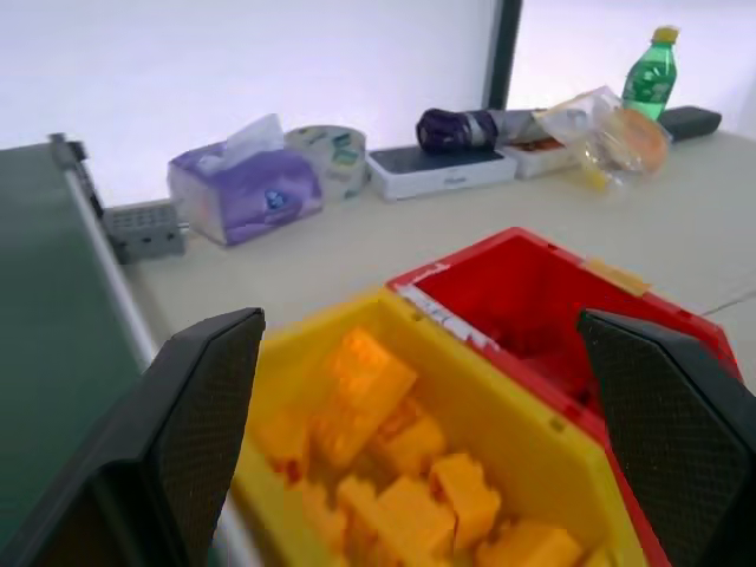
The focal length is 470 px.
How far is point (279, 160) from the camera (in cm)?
47.4
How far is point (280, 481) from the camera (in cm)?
16.6
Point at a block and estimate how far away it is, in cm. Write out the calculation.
Pixel: (457, 483)
Edge pixels: (450, 457), (482, 536)
Span in pixels = √((482 − 450)² + (536 − 457)²) = 85 px
Actual span ≈ 3.7 cm
Depth = focal length × actual span / span in pixels = 470 × 3.7 / 85 = 20.5 cm
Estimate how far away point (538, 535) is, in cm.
19.9
